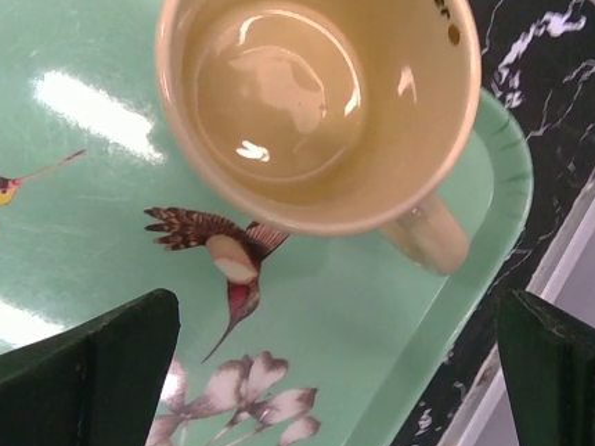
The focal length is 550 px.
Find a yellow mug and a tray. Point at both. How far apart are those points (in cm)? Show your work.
Yellow mug: at (317, 67), depth ≈ 21.7 cm
Tray: at (103, 198), depth ≈ 20.7 cm
Offset across the image ≈ 9.7 cm
Depth offset = 21.7 - 20.7 = 1.0 cm
Distance = √(offset across the image² + depth offset²) = √(9.7² + 1.0²) = 9.8 cm
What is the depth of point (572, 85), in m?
0.264
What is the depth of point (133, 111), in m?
0.205
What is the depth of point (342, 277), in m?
0.242
